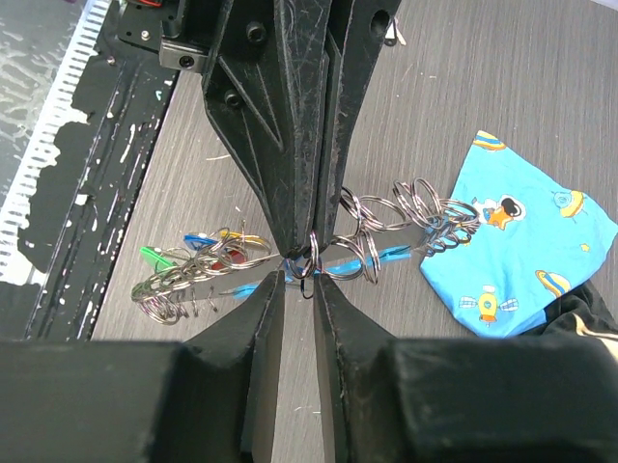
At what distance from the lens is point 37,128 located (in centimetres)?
43.1

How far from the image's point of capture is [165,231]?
44.1cm

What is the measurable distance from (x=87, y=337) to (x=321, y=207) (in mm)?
384

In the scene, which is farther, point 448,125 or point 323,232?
point 448,125

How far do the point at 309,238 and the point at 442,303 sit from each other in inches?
16.05

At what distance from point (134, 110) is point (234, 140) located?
0.370 meters

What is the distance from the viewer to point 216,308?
0.433 meters

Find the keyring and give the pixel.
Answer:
[372, 253]

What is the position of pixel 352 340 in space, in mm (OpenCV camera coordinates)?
(10, 22, 81)

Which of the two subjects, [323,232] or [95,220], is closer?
[323,232]

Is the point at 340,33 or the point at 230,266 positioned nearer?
the point at 340,33

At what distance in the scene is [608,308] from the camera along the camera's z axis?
1.755ft

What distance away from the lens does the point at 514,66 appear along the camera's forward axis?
0.582m

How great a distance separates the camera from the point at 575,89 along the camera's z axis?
597mm

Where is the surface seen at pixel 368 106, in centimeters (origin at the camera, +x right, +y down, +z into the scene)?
(8.9, -17.8, 52.1)

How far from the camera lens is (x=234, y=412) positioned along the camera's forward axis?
56 mm

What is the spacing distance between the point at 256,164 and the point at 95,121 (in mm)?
388

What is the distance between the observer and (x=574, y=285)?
48.5 cm
